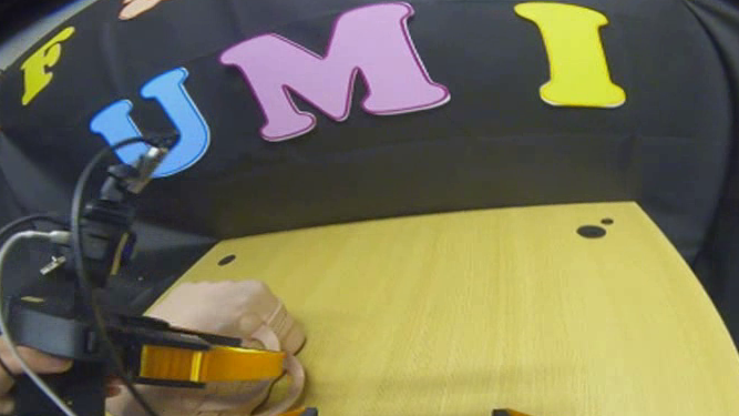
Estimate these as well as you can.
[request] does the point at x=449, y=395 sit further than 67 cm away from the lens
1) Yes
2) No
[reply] 2
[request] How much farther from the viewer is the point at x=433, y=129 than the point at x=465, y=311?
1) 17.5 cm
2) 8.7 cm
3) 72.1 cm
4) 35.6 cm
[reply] 1
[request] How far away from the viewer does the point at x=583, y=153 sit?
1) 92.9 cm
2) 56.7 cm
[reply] 2
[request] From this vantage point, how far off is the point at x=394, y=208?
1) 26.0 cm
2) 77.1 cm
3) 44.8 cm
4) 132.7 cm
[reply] 2
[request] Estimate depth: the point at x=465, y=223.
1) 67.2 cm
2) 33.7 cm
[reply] 1
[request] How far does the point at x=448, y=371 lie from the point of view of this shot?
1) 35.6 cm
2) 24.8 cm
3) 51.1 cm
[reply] 1
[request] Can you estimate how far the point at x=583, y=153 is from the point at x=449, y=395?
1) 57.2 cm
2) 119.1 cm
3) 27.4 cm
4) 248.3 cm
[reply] 1
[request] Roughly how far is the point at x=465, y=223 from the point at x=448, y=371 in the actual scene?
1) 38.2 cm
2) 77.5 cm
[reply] 1
